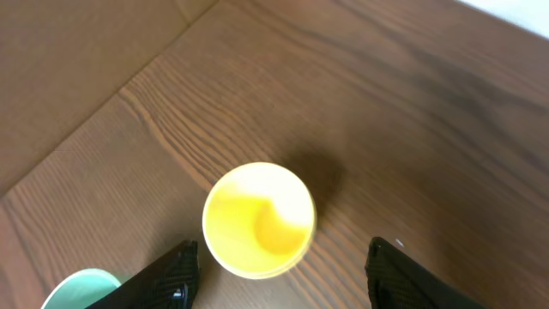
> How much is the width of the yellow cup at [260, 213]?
0.076 meters
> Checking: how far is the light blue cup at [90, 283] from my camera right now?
0.208 meters
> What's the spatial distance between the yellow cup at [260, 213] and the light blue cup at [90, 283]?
0.144 meters
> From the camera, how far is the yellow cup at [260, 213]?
0.266 meters
